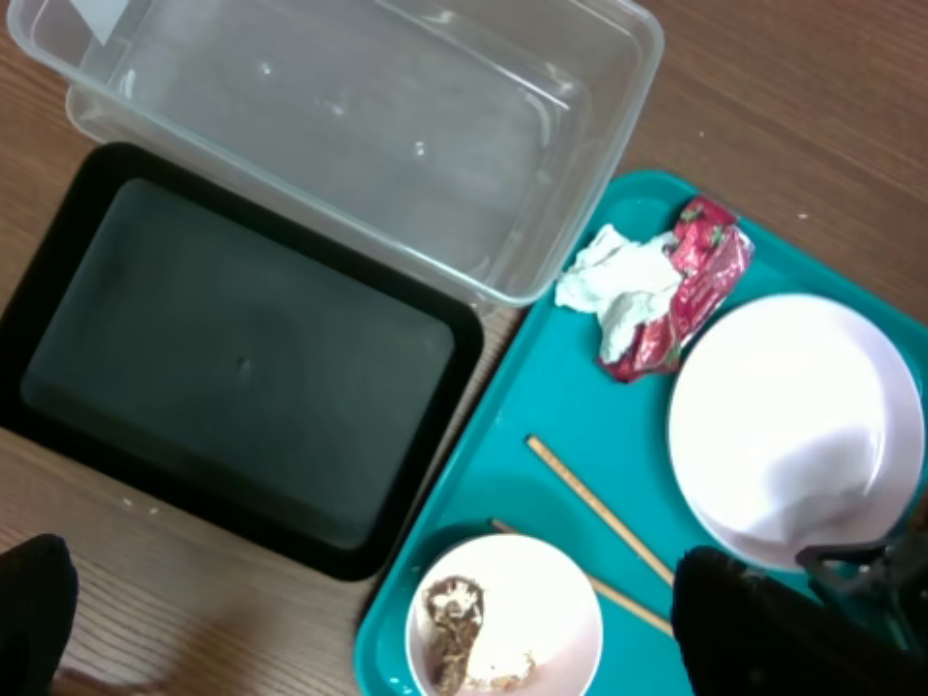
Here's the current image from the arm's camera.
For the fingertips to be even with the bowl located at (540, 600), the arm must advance 22 cm.
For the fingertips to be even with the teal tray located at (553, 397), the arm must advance 30 cm.
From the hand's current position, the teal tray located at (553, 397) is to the right.
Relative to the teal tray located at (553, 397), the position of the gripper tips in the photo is lower.
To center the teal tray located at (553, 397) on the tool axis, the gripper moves 12 cm right and 15 cm down.
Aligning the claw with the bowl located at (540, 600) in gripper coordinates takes 10 cm right and 25 cm down.
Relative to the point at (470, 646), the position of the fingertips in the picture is higher.
